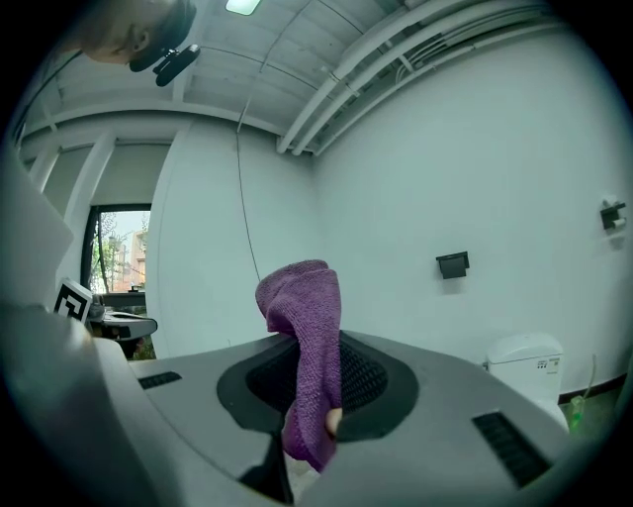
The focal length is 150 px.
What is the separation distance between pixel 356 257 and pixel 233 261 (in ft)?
3.40

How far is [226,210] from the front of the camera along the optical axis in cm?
108.9

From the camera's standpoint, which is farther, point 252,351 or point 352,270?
point 352,270

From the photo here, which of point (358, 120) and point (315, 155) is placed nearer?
point (358, 120)

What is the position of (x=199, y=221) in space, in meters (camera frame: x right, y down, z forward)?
(-0.894, -0.264, 0.939)

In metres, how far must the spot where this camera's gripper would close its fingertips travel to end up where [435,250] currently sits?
1.06

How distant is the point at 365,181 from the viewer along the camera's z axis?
48.12 inches

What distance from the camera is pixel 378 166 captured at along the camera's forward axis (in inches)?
43.73

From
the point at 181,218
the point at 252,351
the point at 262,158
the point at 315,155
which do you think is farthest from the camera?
the point at 315,155

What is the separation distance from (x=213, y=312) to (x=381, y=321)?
51.18 inches

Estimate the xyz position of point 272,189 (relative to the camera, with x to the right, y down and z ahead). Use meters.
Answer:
(-0.456, -0.672, 1.397)

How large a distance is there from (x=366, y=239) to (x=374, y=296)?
0.49m

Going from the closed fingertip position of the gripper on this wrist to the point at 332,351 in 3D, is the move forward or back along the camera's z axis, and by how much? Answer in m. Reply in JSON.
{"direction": "back", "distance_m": 0.020}

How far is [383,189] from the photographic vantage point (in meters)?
1.10

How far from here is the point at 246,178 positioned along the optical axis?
124.2 centimetres

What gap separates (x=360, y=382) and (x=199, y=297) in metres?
1.17

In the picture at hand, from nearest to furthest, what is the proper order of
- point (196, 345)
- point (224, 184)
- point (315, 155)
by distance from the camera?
point (196, 345), point (224, 184), point (315, 155)

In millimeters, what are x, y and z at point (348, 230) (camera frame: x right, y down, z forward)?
(297, -250, 1399)

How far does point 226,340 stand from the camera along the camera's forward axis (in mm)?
893

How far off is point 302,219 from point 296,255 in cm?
41.7

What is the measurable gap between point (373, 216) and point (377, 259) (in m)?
0.37

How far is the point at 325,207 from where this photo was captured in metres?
1.64

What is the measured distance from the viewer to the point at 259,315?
109.1 centimetres

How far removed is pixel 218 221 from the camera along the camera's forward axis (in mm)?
1030

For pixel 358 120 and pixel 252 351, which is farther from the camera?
pixel 358 120

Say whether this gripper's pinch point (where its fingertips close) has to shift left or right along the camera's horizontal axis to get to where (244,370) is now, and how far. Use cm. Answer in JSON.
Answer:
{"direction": "left", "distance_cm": 2.5}

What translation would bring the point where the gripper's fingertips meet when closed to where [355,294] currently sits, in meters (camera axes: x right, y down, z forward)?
(0.361, 0.305, 1.242)
